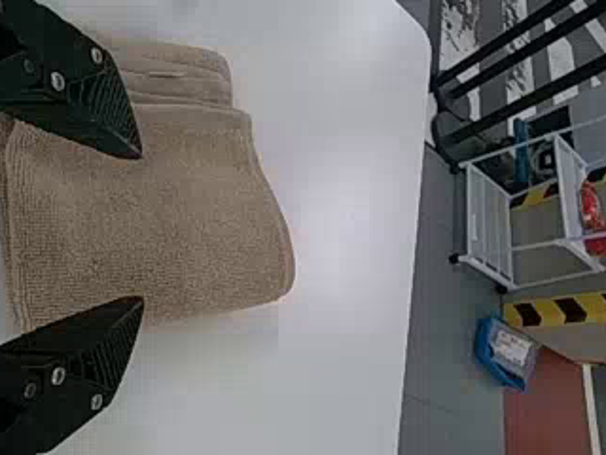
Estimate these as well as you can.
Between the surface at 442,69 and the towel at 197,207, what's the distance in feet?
~8.3 feet
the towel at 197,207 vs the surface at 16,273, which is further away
The towel at 197,207
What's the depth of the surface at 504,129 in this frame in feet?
~8.7 feet
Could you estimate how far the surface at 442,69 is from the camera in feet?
~8.0 feet
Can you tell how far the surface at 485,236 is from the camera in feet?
~6.7 feet
